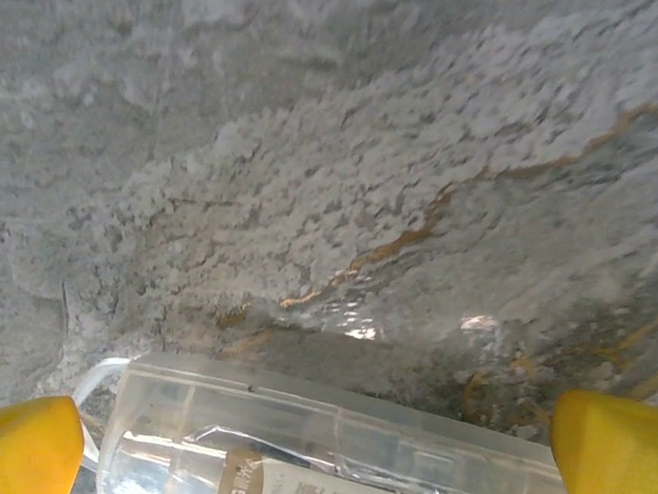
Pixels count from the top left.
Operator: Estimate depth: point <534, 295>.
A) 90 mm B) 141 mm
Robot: A) 90 mm
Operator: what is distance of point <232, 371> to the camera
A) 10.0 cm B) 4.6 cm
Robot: A) 10.0 cm
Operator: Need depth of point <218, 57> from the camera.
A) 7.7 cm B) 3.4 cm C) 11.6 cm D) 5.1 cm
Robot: A) 7.7 cm
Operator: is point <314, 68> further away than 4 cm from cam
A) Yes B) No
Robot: A) Yes
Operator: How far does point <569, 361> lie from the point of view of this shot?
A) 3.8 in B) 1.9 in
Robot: A) 3.8 in
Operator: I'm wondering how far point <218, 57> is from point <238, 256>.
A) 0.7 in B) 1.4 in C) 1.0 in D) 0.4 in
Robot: B) 1.4 in
